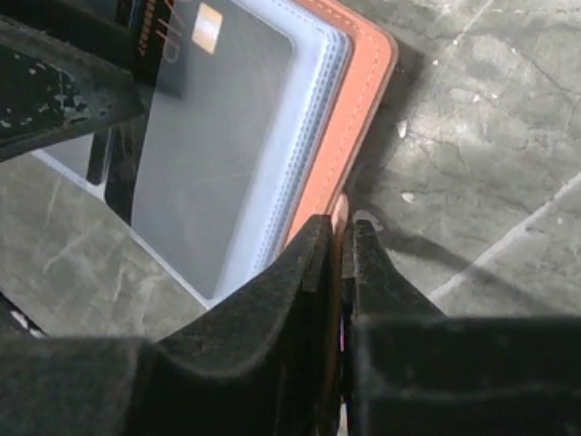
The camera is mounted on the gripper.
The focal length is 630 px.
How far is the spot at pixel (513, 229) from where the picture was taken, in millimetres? 143 mm
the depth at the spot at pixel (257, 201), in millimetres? 162 mm
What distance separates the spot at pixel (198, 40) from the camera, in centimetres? 16.0 cm
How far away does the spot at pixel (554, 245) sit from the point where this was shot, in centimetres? 13.8 cm
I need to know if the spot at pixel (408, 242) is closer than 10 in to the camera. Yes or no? yes
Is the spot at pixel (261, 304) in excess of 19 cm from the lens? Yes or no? no
